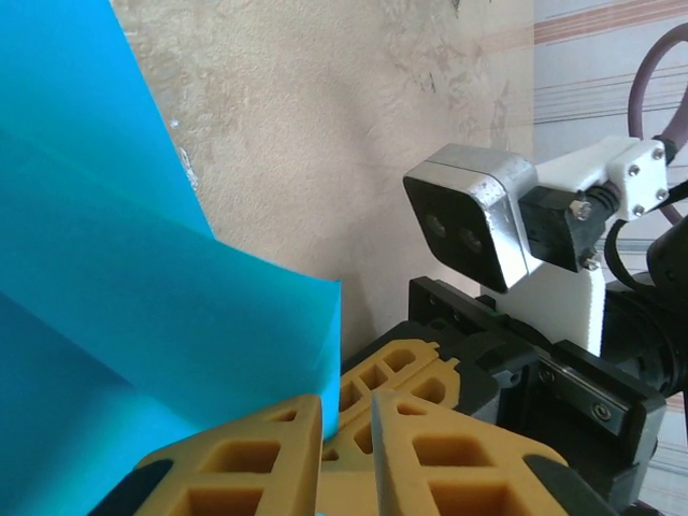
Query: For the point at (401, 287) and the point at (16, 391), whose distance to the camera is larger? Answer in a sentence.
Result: The point at (401, 287) lies farther out.
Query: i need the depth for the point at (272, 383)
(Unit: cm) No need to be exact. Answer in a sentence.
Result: Its depth is about 9 centimeters.
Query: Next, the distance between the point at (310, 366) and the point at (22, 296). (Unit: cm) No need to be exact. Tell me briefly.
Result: 6 centimeters
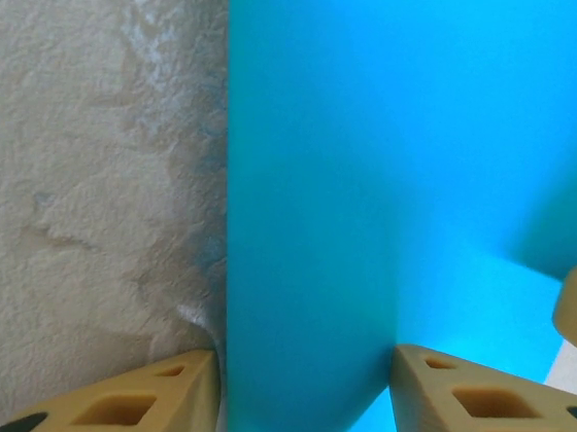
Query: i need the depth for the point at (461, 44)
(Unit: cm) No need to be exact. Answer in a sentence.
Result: Its depth is about 7 centimeters.
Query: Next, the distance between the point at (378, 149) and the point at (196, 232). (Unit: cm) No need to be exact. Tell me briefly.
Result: 4 centimeters
